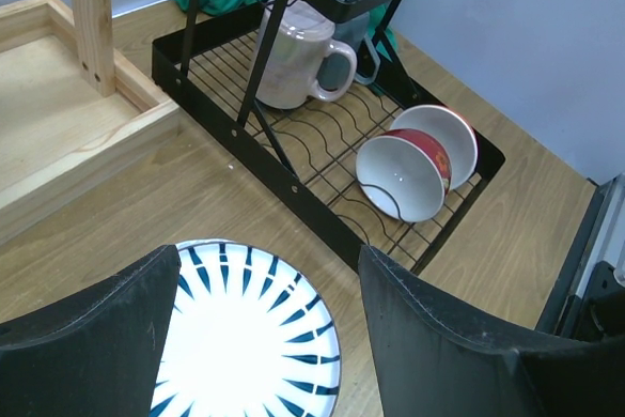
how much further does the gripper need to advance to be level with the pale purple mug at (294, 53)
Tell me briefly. Estimated 367 mm.
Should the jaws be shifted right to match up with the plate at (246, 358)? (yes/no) no
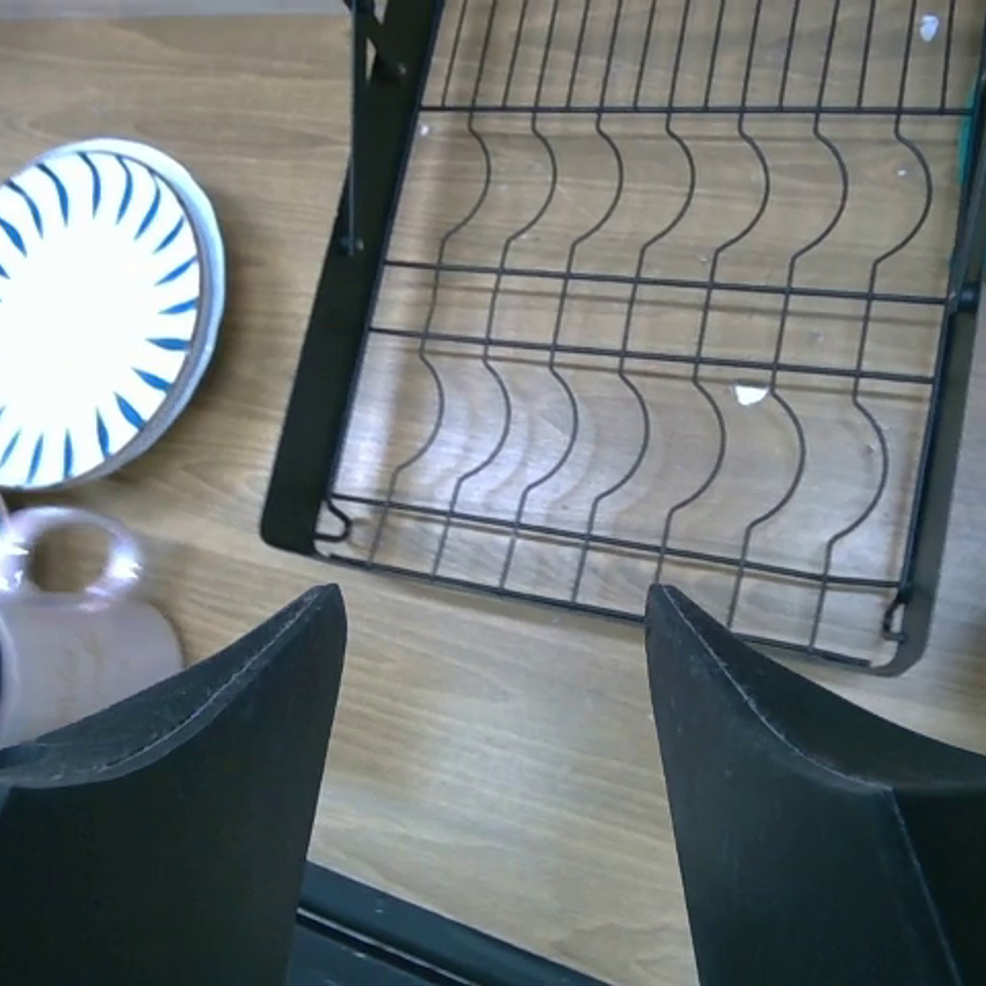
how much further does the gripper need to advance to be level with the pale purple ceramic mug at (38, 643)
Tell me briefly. Estimated 108 mm.
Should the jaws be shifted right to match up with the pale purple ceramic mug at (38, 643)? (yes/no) no
